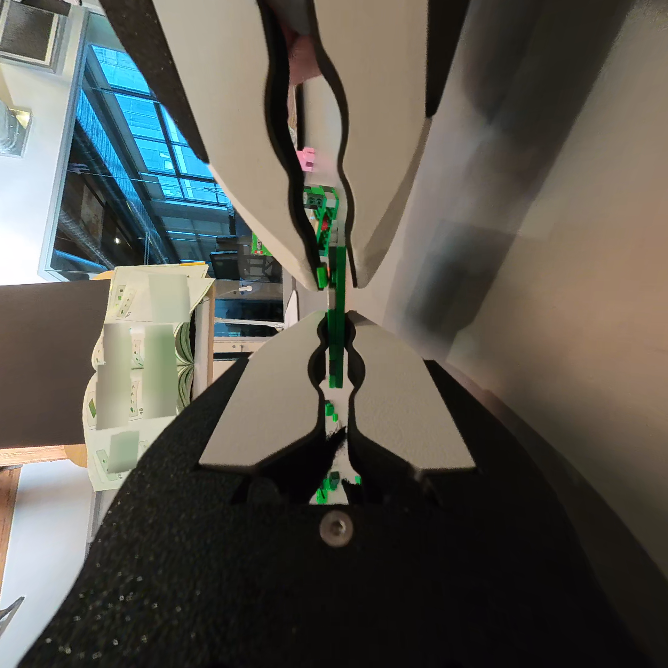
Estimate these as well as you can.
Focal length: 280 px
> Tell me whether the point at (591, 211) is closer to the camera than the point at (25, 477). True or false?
True.
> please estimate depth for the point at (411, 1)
65 millimetres or so.
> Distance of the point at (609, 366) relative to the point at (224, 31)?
approx 128 millimetres
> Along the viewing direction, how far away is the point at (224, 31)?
It's 70 millimetres away.
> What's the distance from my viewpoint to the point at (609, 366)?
The camera is 71 millimetres from the point at (609, 366).
